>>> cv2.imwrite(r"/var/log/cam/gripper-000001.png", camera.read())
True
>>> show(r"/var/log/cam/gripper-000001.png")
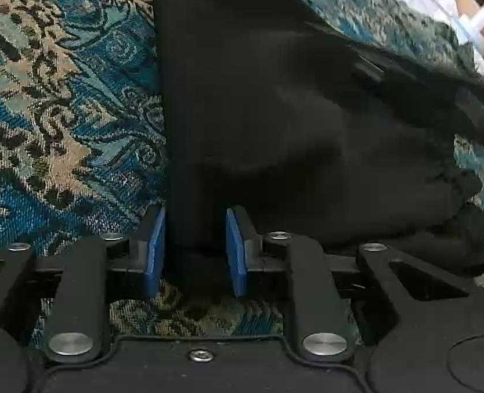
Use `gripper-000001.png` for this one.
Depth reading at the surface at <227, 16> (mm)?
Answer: That's 248 millimeters.
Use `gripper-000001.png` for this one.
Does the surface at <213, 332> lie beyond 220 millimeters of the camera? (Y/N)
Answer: N
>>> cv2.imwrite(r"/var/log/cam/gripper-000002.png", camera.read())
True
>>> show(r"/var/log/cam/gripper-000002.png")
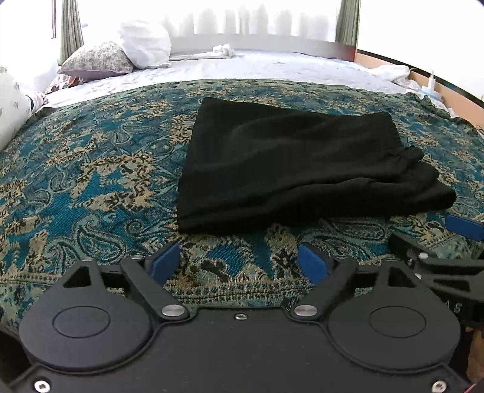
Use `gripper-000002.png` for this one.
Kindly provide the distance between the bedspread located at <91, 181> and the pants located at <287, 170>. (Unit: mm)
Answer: 226 millimeters
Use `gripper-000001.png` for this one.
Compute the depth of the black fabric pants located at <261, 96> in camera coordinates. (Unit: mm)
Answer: 220 millimeters or so.
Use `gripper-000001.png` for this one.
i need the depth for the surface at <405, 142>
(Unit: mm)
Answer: I'd estimate 324 millimeters.
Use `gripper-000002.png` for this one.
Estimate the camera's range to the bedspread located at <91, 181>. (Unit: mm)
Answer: Roughly 232 millimeters from the viewpoint.
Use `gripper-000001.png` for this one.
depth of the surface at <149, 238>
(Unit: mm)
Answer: I'd estimate 112 millimeters.
